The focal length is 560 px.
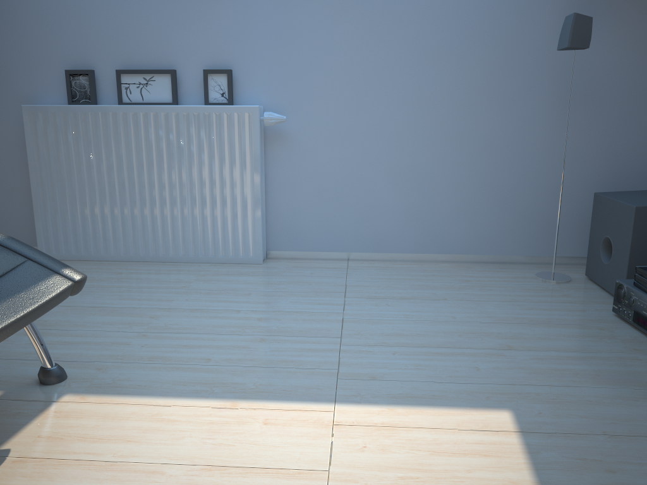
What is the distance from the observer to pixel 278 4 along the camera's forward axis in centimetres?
273

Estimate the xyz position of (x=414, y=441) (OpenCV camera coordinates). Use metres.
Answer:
(0.22, 0.47, 1.33)

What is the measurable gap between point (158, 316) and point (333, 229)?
1114 mm

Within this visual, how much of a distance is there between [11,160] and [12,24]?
0.69 meters

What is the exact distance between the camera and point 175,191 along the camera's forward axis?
2.84 meters

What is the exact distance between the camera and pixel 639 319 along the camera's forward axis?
2.00m

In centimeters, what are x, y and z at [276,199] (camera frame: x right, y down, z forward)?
(-25, -22, 294)

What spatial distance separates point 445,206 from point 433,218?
0.28ft

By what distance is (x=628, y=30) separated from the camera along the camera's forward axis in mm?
2652

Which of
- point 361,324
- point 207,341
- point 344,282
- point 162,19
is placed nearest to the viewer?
point 207,341

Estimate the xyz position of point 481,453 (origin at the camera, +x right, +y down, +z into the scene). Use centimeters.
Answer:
(36, 48, 128)

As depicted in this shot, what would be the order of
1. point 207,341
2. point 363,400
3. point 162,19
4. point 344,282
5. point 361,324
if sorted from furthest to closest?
point 162,19
point 344,282
point 361,324
point 207,341
point 363,400

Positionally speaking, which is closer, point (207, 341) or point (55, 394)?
point (55, 394)

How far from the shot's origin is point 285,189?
9.61 feet

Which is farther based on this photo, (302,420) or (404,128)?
(404,128)

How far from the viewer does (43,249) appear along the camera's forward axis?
116 inches

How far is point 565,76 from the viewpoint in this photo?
2717mm

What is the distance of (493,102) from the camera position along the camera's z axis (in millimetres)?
2766

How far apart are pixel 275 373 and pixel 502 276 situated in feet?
4.72

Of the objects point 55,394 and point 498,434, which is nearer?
point 498,434

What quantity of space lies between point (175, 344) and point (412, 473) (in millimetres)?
979

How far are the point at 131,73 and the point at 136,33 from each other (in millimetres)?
203

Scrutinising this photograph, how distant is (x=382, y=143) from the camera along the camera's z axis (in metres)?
2.84
